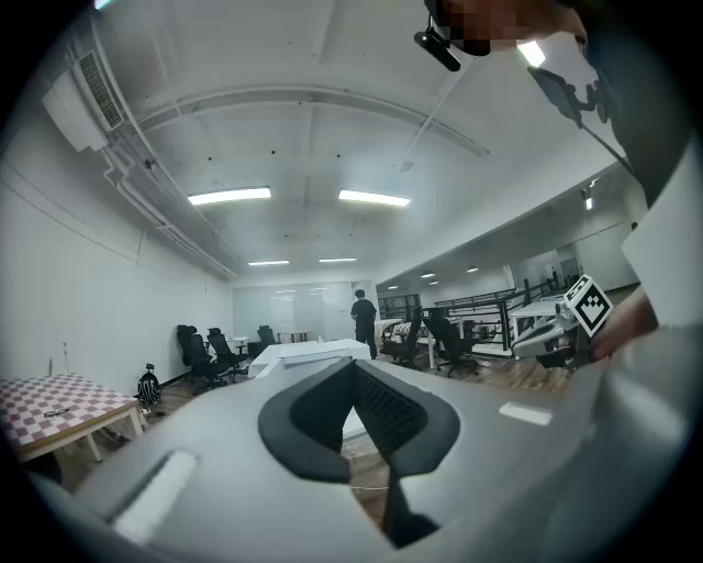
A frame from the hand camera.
more distant of the spot at (337, 157) / the spot at (374, 210) ... the spot at (374, 210)
the spot at (337, 141) distance from viewpoint ... 2.24 m
depth to the spot at (222, 205) ... 3.20 m
distance between the spot at (337, 141) and the spot at (337, 157) ... 0.36 m
